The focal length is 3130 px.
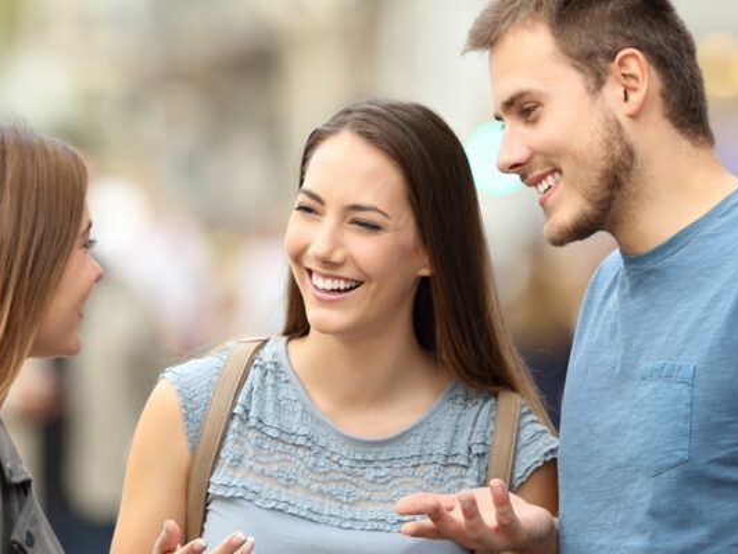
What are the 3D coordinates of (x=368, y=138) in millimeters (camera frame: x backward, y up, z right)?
(-7774, 345, -2)

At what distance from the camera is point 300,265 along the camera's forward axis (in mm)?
7675

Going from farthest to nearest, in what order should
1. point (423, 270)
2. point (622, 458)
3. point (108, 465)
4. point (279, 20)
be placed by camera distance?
1. point (279, 20)
2. point (108, 465)
3. point (423, 270)
4. point (622, 458)

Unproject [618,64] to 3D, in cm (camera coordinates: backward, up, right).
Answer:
(-669, 45, 53)

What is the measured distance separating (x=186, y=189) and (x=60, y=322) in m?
54.7

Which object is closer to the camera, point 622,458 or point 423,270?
point 622,458

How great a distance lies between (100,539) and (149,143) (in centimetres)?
3644

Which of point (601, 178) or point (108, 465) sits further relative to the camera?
point (108, 465)

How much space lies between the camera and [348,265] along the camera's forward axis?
757cm

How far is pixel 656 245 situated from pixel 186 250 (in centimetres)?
1730

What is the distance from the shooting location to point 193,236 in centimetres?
2809

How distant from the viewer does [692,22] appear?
34.6m

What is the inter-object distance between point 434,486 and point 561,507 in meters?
0.61

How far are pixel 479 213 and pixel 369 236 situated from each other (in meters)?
0.45

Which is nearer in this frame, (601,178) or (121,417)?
(601,178)

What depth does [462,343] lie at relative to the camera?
796cm

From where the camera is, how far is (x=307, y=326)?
813 centimetres

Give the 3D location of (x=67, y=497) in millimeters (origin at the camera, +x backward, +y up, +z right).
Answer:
(-17669, -1248, -1708)

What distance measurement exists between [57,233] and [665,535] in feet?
4.77

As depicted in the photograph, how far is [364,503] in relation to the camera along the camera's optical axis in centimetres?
743

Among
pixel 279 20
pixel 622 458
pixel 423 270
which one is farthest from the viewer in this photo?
pixel 279 20

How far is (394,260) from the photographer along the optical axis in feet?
25.2

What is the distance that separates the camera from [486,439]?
761 centimetres
